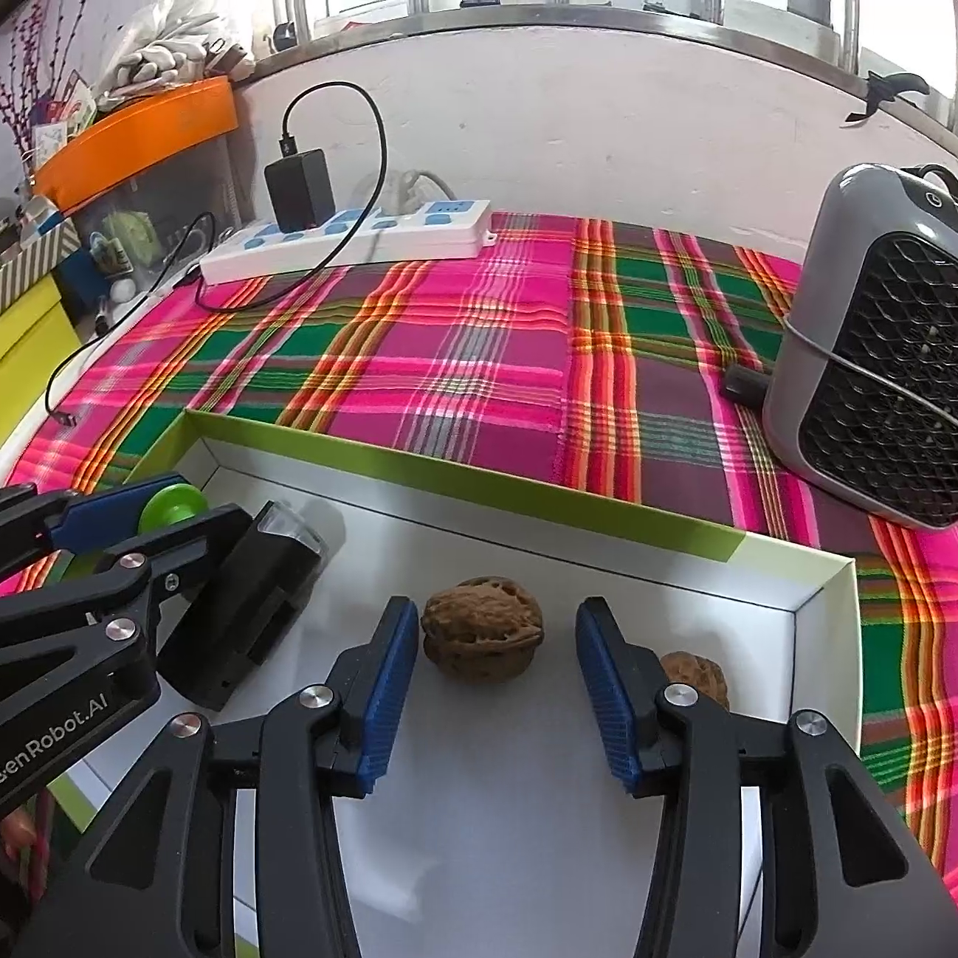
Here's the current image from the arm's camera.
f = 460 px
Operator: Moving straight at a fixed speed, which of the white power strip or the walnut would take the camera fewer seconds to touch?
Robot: The walnut
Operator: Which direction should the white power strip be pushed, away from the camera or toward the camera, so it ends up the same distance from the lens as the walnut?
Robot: Toward the camera
